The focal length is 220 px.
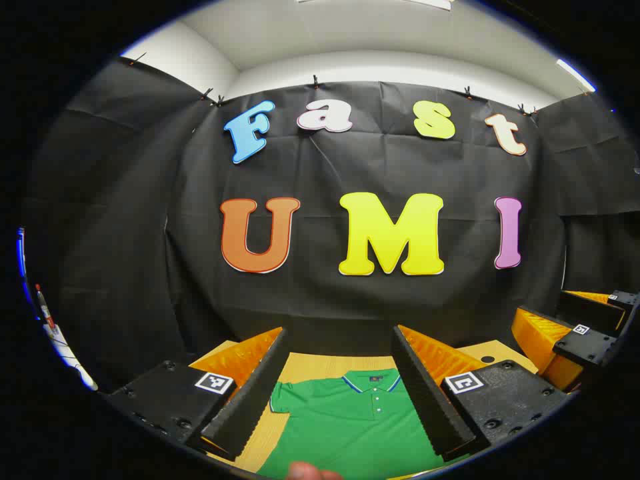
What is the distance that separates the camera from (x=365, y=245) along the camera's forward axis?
609 millimetres

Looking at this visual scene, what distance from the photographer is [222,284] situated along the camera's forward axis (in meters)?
0.667

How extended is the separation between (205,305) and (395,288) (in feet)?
2.171

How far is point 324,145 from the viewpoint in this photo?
2.147 feet

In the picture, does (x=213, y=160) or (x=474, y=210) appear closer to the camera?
(x=474, y=210)

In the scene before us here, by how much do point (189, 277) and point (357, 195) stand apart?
0.675m

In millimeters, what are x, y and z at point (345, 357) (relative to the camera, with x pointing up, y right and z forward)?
(-433, 71, 596)

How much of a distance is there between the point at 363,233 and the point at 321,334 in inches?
14.95

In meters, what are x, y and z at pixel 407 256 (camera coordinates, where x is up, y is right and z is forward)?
(-0.055, 0.257, 0.592)

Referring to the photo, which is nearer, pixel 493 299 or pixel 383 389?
pixel 383 389

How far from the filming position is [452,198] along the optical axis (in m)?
0.582

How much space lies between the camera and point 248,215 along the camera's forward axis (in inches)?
26.90

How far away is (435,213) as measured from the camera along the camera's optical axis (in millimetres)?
585

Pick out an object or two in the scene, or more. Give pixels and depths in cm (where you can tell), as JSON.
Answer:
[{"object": "green polo shirt", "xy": [353, 420]}, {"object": "wooden table", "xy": [320, 365], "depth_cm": 54.6}]

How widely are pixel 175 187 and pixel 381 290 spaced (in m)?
0.869

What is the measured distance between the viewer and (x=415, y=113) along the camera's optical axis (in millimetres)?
611

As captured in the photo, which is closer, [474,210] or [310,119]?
[474,210]

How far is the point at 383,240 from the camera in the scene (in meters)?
0.601
